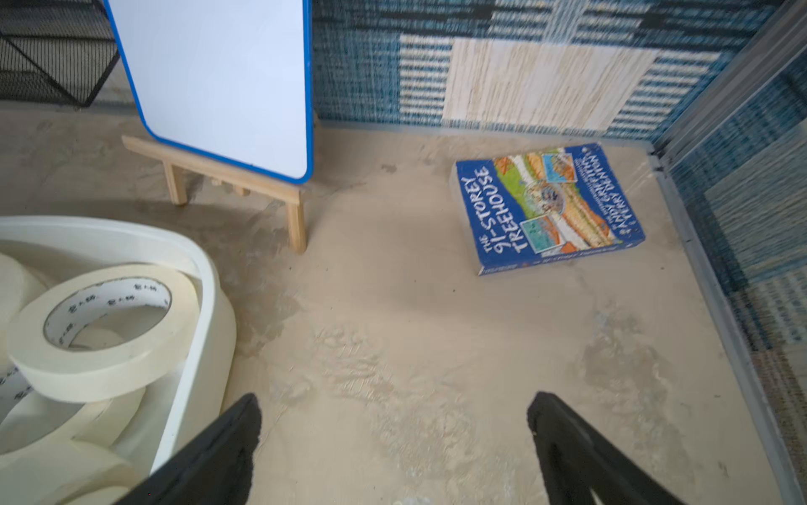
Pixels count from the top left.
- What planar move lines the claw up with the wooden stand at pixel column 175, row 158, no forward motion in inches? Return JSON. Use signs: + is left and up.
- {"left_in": 9.4, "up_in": 1.4}
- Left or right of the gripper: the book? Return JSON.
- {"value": "right"}
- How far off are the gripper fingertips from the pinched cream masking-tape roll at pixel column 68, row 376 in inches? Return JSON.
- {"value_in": 10.4}
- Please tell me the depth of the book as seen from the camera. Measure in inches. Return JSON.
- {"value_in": 13.3}
